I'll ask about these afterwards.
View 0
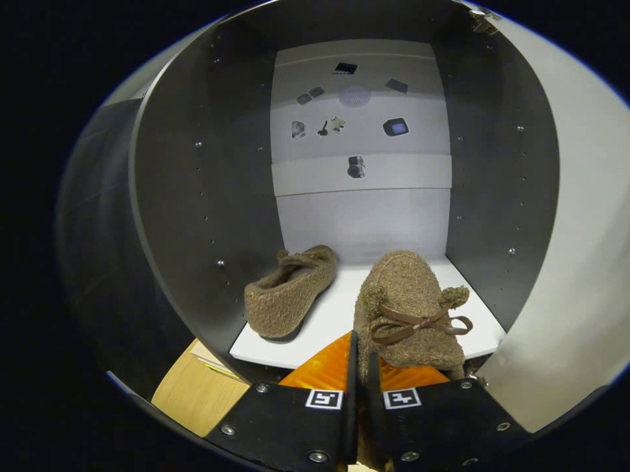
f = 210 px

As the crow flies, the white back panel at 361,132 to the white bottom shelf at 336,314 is 36 cm.
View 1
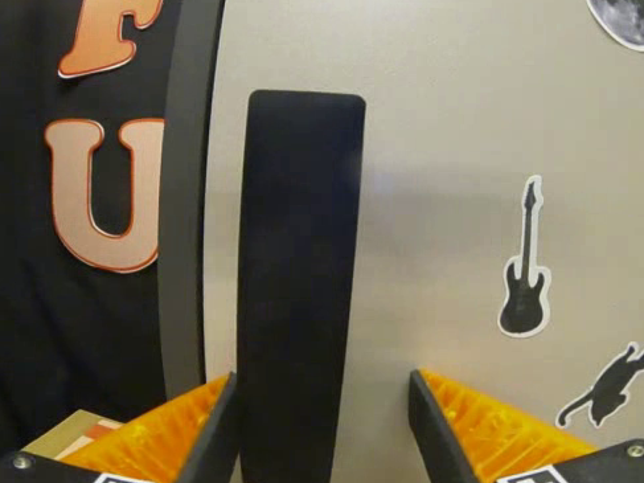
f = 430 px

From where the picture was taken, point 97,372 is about 63 cm away.
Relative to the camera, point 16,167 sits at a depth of 59 cm.
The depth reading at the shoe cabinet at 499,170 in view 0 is 17 cm.
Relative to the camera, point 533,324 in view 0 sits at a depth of 10 cm.
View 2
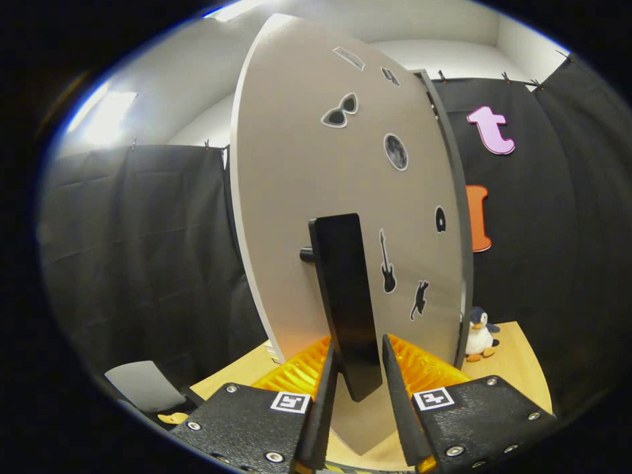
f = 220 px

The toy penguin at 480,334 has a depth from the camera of 48 cm.
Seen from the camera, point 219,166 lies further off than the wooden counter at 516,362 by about 76 cm.
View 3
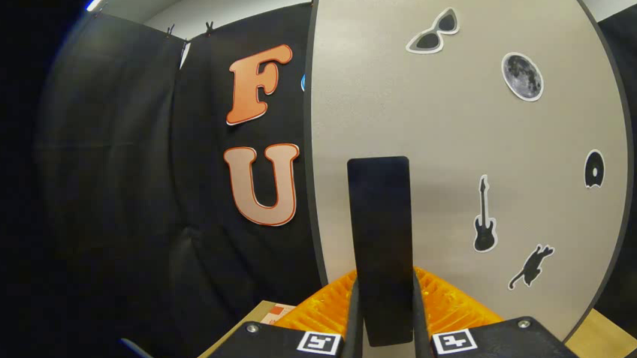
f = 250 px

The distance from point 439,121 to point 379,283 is 11 cm.
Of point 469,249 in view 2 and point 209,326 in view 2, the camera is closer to point 469,249 in view 2.
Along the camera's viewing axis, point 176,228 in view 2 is 93 cm out.
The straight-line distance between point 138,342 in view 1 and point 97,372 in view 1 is 12 cm.
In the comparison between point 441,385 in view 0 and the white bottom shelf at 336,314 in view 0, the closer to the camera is point 441,385 in view 0.
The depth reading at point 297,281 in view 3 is 79 cm.
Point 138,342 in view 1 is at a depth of 62 cm.
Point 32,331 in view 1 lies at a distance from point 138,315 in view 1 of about 24 cm.
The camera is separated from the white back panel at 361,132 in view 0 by 35 cm.
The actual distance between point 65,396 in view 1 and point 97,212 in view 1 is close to 40 cm.
